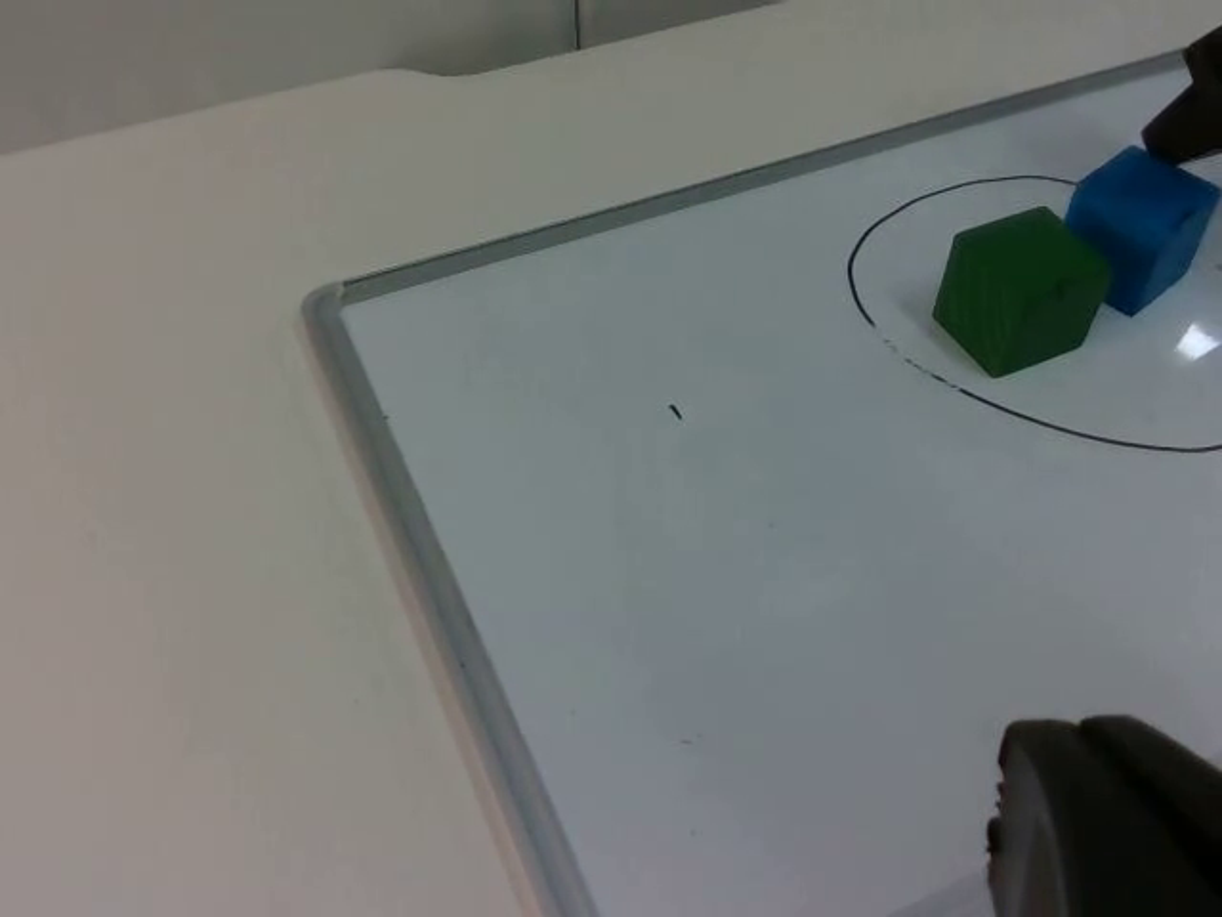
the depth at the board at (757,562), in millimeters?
The depth is 468mm.
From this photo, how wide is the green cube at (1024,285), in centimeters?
Best guess: 7.7cm.
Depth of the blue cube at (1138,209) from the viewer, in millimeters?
530mm or so.
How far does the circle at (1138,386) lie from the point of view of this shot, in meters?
It's about 0.533m away.
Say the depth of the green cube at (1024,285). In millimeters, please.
That's 501mm.
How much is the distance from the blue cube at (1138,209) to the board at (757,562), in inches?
It's about 9.6in.
